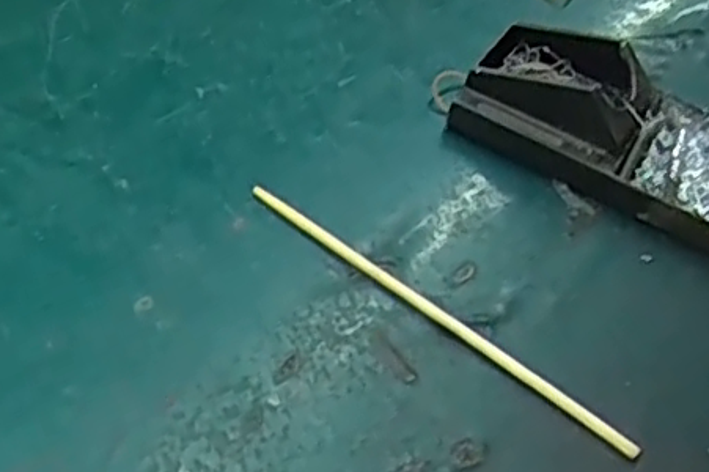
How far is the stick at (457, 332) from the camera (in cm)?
36.9
